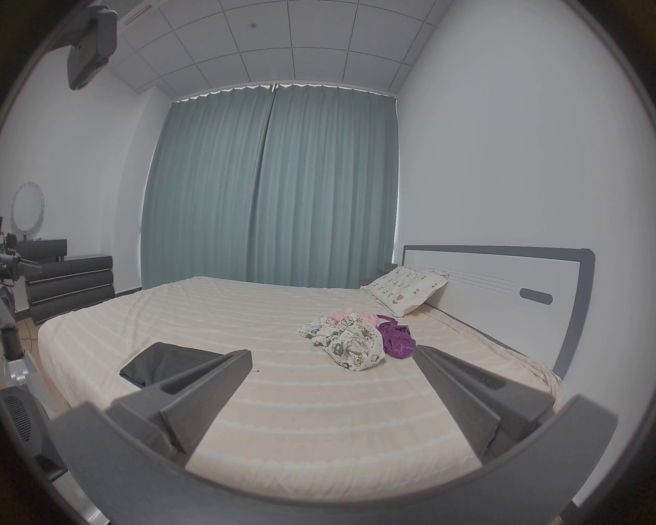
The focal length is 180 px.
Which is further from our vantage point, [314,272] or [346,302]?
[314,272]

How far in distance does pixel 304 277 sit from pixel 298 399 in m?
1.568

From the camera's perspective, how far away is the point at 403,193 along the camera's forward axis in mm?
1735

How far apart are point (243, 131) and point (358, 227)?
1.820 metres

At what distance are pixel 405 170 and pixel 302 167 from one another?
1.129m

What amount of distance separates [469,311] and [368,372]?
709mm

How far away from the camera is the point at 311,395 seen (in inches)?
15.30

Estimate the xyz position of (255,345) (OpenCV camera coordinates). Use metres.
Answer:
(-0.263, 0.301, 0.584)

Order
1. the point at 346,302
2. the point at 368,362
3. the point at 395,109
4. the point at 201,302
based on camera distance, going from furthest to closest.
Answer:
the point at 395,109
the point at 346,302
the point at 201,302
the point at 368,362

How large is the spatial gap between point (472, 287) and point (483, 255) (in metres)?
0.180

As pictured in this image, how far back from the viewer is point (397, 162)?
6.082 ft

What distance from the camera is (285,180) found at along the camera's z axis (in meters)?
1.818

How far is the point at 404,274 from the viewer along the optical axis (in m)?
1.353

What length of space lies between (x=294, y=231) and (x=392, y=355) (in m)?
1.574

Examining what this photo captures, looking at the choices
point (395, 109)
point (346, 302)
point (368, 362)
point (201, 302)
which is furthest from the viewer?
point (395, 109)

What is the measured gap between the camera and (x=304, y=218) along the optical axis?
1.869 meters

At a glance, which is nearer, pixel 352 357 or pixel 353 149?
pixel 352 357

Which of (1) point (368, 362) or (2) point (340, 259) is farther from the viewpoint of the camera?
(2) point (340, 259)

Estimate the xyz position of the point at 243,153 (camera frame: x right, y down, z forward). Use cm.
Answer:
(-97.9, -127.3, 174.1)

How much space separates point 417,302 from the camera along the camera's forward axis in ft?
3.192

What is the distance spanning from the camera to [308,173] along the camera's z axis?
1828mm

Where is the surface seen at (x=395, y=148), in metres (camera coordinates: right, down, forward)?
(0.819, -1.378, 1.833)

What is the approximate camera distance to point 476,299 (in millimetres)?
753
